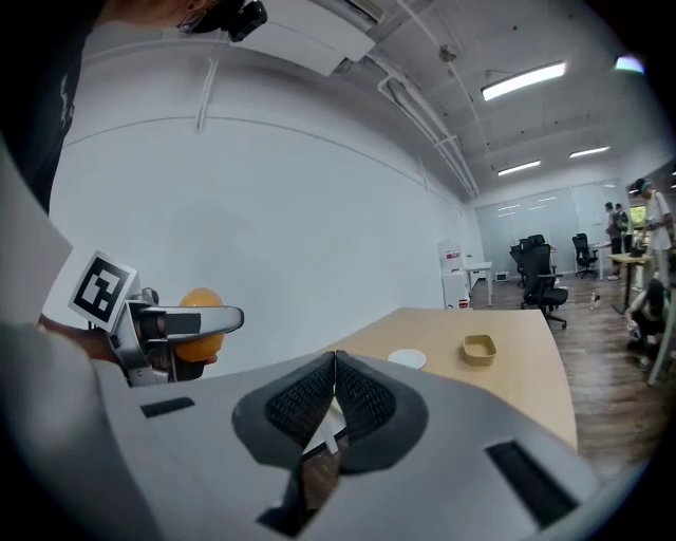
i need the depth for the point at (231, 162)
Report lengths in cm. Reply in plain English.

Roughly 57.2 centimetres from the viewpoint.

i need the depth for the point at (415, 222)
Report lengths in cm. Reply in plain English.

Roughly 152.6 centimetres from the viewpoint.

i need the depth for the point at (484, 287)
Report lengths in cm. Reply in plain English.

Roughly 305.9 centimetres from the viewpoint.

